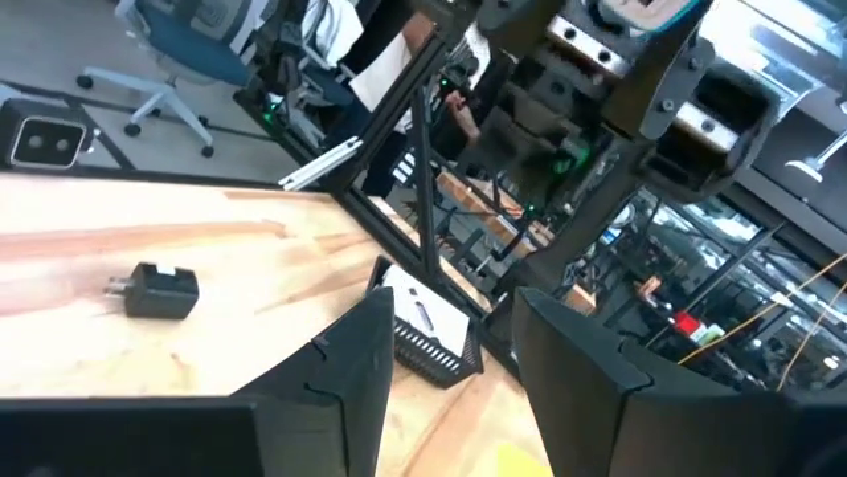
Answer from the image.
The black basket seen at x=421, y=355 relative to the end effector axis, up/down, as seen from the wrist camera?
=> 0.227 metres down
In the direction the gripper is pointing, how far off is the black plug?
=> About 0.171 metres
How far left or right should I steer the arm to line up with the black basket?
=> 0.010 metres left
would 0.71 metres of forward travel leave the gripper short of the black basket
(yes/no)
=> No
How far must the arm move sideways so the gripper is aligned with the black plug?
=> 0.193 metres left
